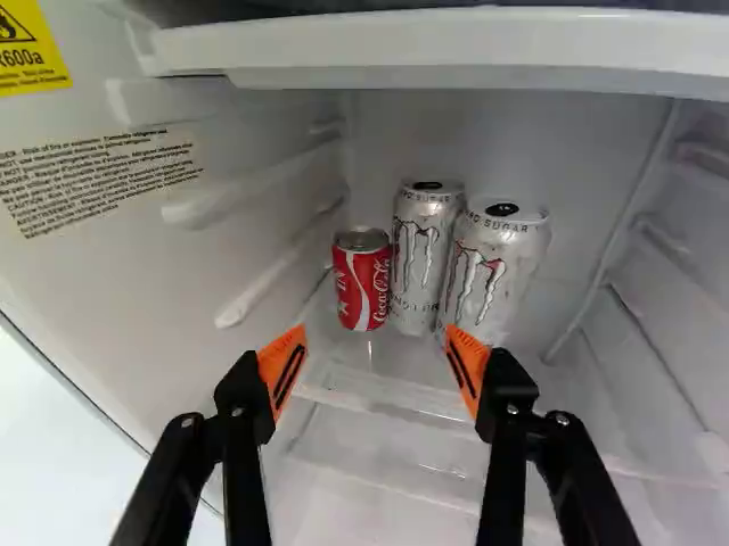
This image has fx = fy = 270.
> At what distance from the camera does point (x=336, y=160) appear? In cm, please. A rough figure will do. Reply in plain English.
35 centimeters from the camera.
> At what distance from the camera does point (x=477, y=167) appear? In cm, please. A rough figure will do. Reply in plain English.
34 centimeters from the camera.
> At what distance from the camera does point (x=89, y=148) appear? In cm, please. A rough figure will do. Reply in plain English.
11 centimeters from the camera.
